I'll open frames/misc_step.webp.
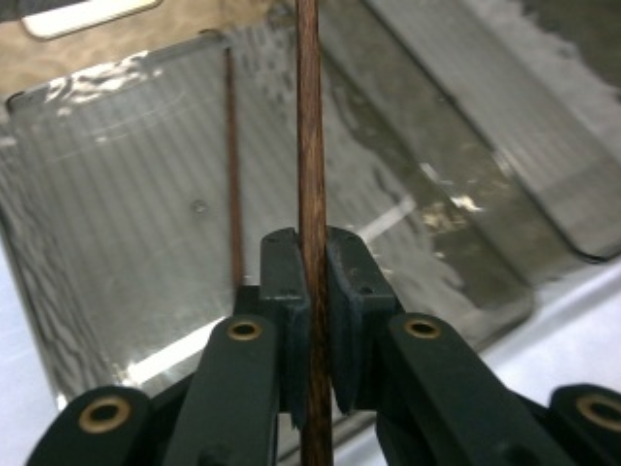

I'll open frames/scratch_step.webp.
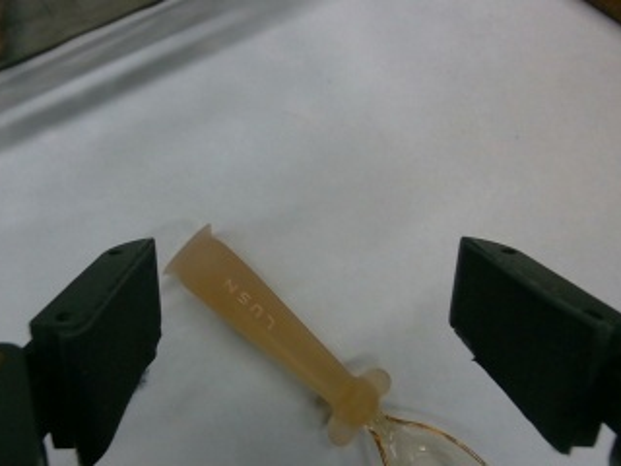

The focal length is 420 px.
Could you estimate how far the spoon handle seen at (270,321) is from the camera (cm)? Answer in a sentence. By my estimate, the spoon handle seen at (270,321) is 13.4 cm from the camera.
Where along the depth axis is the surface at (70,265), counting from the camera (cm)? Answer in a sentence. From the viewpoint of this photo, the surface at (70,265) is 13.0 cm away.
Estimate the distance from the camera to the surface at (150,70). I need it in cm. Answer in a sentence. The surface at (150,70) appears at a camera distance of 14.5 cm.
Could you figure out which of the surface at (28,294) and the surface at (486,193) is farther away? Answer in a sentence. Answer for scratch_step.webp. Comparing the surface at (486,193) and the surface at (28,294), the more distant object is the surface at (486,193).
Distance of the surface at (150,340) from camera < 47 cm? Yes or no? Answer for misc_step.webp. yes
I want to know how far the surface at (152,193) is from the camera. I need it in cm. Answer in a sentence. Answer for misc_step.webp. The distance from the camera to the surface at (152,193) is 23.1 cm.
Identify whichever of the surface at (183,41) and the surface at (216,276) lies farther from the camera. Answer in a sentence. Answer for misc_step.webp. From the camera's viewpoint, the farther of the surface at (183,41) and the surface at (216,276) is the surface at (183,41).
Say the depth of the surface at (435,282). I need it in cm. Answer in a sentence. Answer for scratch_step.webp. The range from the camera to the surface at (435,282) is 15.3 cm.
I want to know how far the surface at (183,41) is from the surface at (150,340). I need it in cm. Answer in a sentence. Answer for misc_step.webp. In the real scene, the surface at (183,41) and the surface at (150,340) are separated by 20.5 cm, point to point.
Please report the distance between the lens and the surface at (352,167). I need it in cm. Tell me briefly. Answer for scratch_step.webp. The scene depth at the surface at (352,167) is 15.3 cm.
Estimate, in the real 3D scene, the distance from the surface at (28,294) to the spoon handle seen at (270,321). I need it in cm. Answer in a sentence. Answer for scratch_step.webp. A straight line from the surface at (28,294) to the spoon handle seen at (270,321) would be 7.8 cm long.
